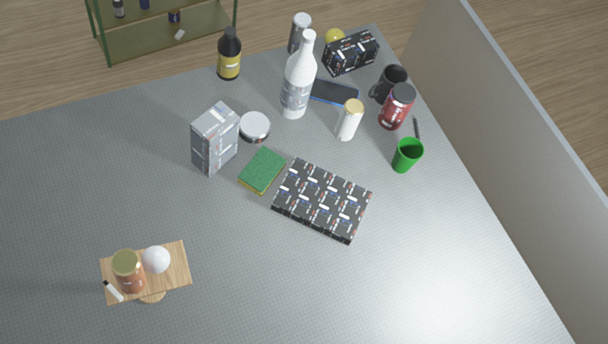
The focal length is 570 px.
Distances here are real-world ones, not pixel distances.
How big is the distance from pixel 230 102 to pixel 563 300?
111.2 centimetres

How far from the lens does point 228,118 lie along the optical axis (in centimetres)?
131.4

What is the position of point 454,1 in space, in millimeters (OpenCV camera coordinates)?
(444, -503, 1693)

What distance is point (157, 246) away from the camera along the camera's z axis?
116.0 cm

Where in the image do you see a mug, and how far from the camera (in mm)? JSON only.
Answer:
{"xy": [386, 86], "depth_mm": 1558}

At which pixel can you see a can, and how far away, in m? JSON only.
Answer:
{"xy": [297, 30], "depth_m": 1.558}

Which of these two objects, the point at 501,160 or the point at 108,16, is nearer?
the point at 501,160

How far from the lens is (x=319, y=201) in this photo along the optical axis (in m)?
1.418

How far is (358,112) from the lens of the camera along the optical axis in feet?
4.719

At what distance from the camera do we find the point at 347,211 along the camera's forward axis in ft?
4.647

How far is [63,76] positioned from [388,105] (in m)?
1.690

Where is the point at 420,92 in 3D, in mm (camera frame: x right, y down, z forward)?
(408, -280, 2012)

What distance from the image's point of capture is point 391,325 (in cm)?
133.9

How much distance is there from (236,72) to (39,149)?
1.756 feet

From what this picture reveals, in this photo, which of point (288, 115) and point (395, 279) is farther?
point (288, 115)

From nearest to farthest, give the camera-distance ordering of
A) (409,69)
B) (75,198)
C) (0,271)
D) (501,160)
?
(0,271) → (75,198) → (501,160) → (409,69)

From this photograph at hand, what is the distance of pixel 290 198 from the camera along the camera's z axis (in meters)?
1.409

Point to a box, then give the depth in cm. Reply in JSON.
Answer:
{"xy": [214, 138], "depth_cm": 128.9}

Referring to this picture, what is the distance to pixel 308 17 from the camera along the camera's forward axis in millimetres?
1558

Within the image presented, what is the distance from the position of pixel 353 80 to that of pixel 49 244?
90.6 centimetres

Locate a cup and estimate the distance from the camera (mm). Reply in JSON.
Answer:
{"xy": [410, 151], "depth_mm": 1517}
